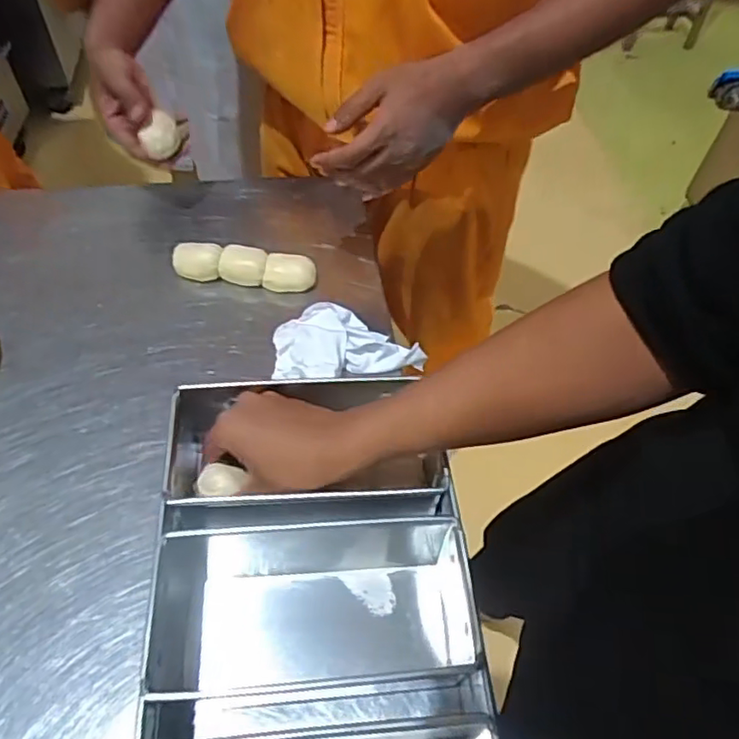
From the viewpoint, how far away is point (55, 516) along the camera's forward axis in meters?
0.519

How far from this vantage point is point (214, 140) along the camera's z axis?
1177 mm

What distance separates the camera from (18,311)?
2.119 feet

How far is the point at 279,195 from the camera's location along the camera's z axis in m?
0.772

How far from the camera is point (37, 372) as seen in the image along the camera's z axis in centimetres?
60.4

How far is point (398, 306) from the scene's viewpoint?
3.183 feet

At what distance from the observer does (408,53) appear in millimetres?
637

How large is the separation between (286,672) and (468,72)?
1.767 feet

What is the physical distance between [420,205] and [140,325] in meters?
0.396

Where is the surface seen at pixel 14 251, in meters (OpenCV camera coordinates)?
(-0.405, -0.135, 0.696)

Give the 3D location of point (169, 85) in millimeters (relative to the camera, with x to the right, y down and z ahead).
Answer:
(-397, -563, 1211)

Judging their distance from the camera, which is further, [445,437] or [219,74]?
[219,74]

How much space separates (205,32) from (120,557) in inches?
35.86

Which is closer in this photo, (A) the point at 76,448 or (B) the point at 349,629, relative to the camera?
(B) the point at 349,629

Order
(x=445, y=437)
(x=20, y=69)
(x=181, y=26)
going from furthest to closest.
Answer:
(x=20, y=69) → (x=181, y=26) → (x=445, y=437)

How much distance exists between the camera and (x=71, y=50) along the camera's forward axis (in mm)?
2224

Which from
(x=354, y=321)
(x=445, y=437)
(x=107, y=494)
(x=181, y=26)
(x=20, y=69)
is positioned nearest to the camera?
(x=445, y=437)

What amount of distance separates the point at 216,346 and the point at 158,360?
59 millimetres

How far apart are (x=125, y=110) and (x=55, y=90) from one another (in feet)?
6.306

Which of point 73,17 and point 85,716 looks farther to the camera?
point 73,17

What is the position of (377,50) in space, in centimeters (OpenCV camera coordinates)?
(0.8, -32.9, 63.1)

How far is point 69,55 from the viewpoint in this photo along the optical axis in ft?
7.262

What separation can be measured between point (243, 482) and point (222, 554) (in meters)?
0.063
